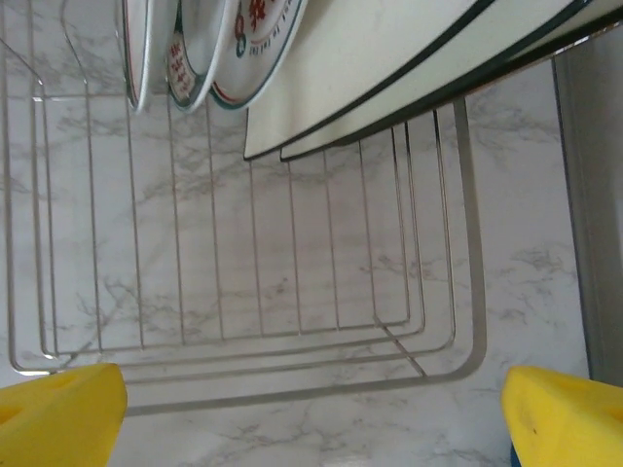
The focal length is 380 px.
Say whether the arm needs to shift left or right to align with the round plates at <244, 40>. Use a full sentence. Horizontally, the round plates at <244, 40> is offset from the gripper to the left.
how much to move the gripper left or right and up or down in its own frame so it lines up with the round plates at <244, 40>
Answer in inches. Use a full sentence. The in-plane displacement from the gripper axis to the round plates at <244, 40> amounts to 2.0 in to the left and 3.4 in up.
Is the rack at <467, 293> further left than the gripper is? No.
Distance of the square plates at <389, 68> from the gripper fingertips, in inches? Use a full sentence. The distance from the fingertips to the square plates at <389, 68> is 5.5 in.
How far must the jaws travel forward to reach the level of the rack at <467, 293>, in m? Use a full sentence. Along the gripper's pointing direction, the rack at <467, 293> lies ahead of the fingertips by 0.219 m.
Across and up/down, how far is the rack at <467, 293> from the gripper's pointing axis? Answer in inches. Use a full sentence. To center the rack at <467, 293> on the tool axis, the gripper moves 5.4 in to the right and 4.5 in down.
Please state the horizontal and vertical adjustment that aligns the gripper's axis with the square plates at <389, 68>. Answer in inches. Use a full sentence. The alignment correction needed for the square plates at <389, 68> in the gripper frame is 1.3 in to the right and 2.7 in up.
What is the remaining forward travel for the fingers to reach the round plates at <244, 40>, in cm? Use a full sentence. In the gripper's forward direction, the gap from the tips to the round plates at <244, 40> measures 23.2 cm.
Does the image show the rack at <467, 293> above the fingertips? Yes.
